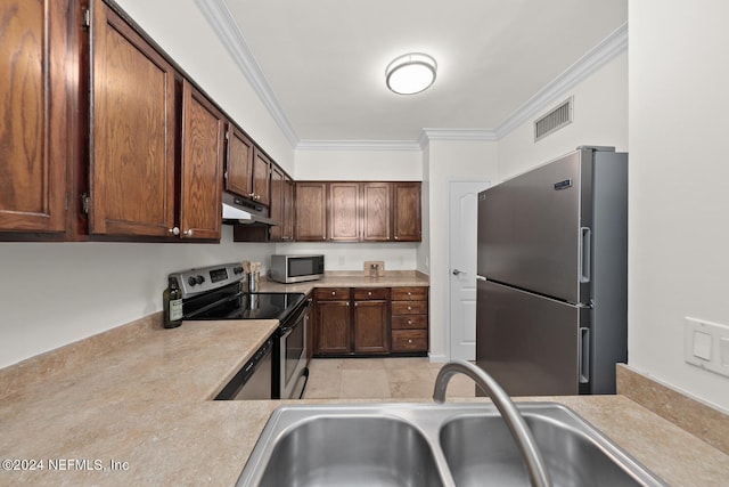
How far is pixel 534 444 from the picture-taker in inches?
15.3

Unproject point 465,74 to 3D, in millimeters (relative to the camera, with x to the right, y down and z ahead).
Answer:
(819, -1369, 2258)

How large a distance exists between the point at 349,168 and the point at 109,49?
304cm

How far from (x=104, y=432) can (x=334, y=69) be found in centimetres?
241

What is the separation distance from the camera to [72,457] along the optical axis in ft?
1.98

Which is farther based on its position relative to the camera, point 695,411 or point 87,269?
point 87,269

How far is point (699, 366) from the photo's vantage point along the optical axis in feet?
2.16

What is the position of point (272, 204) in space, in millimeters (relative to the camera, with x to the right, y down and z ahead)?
(-870, -368, 2639)

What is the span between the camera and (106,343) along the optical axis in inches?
46.4

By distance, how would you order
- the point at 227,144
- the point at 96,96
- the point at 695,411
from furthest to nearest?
the point at 227,144 > the point at 96,96 > the point at 695,411

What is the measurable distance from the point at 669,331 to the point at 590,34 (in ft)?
6.73

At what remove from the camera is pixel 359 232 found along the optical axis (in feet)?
12.1

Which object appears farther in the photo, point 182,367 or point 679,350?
point 182,367

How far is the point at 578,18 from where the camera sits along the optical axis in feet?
5.57

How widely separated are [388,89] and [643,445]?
259 centimetres

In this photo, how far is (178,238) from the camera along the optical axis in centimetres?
118

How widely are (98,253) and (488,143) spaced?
3.70m

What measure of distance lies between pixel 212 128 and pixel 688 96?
177cm

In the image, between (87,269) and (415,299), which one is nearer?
(87,269)

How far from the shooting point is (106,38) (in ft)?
2.68

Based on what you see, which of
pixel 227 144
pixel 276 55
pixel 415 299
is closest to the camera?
pixel 227 144

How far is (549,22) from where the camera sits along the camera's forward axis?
1727 millimetres

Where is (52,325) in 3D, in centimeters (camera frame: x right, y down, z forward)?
(-111, 29, 99)
